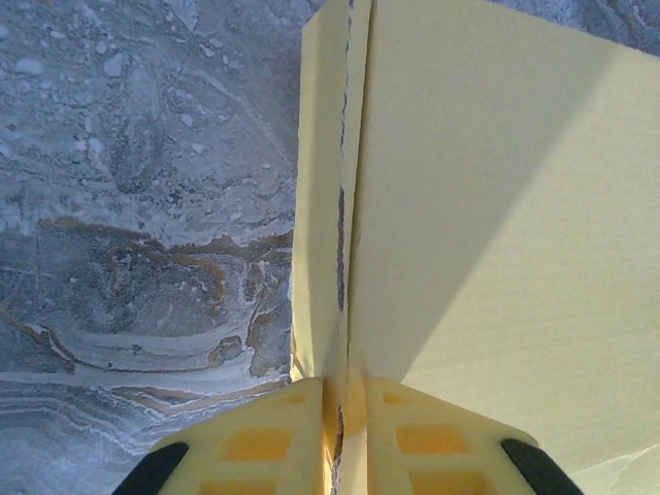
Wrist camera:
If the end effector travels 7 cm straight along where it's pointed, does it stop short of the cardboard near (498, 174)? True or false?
False

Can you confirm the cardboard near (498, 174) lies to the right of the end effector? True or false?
True

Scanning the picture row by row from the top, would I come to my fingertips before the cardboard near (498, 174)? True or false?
False.

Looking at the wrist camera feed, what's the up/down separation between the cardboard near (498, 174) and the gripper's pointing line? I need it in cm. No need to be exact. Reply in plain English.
In the eye-in-hand camera, the up/down gap between the gripper's aim and the cardboard near (498, 174) is 4 cm up.

